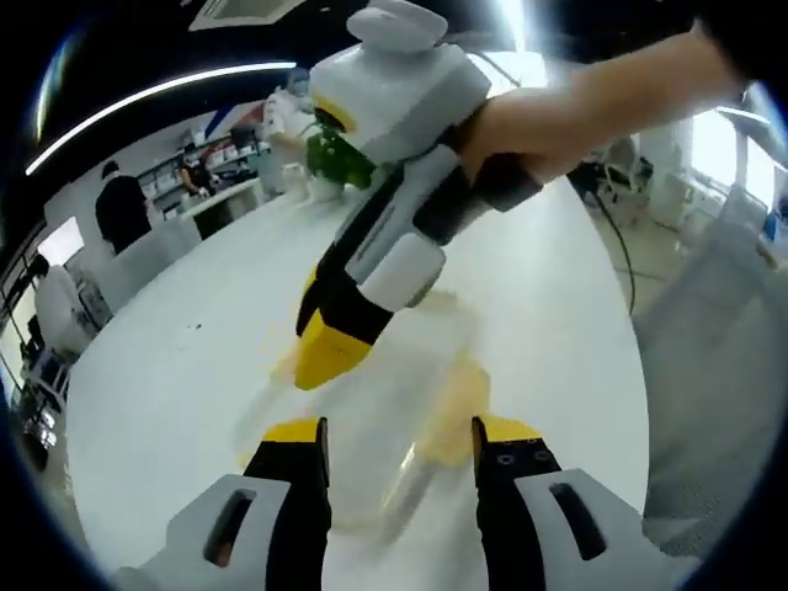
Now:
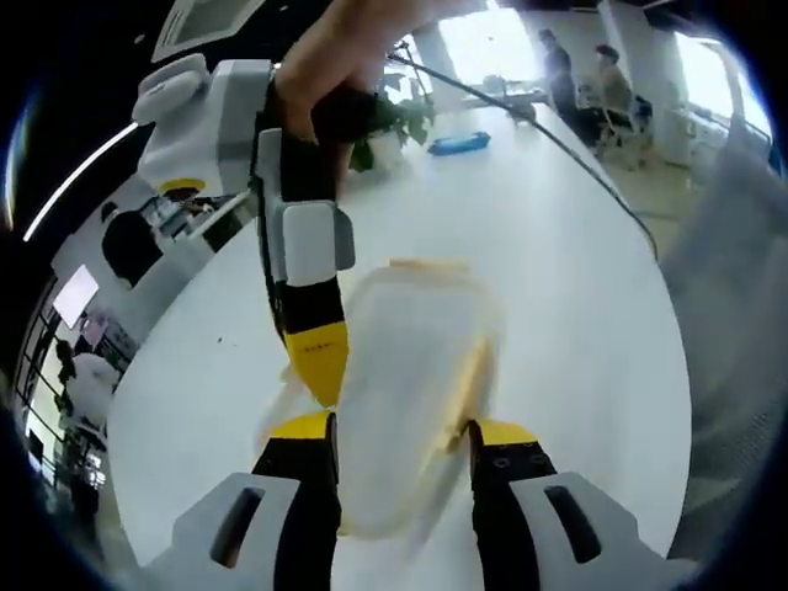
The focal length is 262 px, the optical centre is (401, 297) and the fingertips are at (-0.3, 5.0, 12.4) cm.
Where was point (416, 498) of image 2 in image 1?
[388, 503]
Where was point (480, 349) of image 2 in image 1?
[460, 371]
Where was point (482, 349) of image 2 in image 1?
[462, 371]
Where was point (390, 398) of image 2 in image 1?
[372, 409]
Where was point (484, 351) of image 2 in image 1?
[464, 373]
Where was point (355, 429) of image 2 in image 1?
[334, 434]
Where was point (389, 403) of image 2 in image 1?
[370, 413]
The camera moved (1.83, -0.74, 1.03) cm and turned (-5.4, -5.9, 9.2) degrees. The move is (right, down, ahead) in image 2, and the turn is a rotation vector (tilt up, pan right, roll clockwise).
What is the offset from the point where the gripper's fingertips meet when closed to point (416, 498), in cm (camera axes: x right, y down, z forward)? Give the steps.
Match in image 1: (388, 503)
Lens distortion: too large to triangulate
Depth by eye ≈ 13.6 cm
Right of the camera ≈ 1.0 cm
Down from the camera ≈ 13.4 cm
From the fingertips = (right, down, depth) − fingertips = (1.0, 13.4, 13.6) − (-0.3, 5.0, 12.4) = (1.3, 8.4, 1.2) cm
Between the fingers? no
